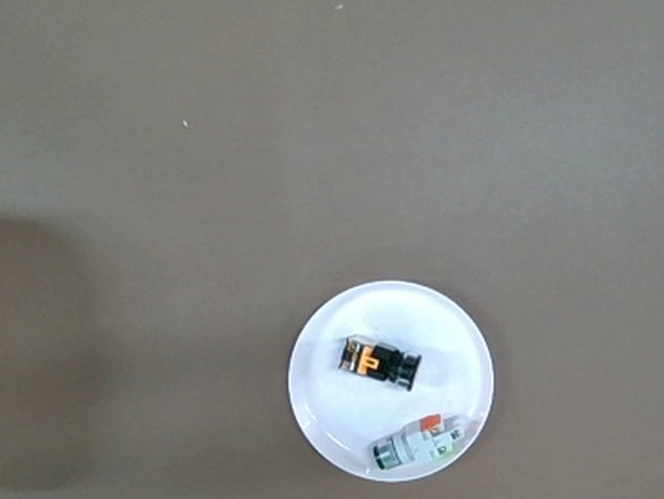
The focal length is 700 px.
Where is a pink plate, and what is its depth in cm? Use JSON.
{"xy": [323, 421], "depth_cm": 65.0}
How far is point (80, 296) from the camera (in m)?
0.637
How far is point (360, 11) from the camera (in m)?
0.600
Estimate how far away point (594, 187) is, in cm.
62.5
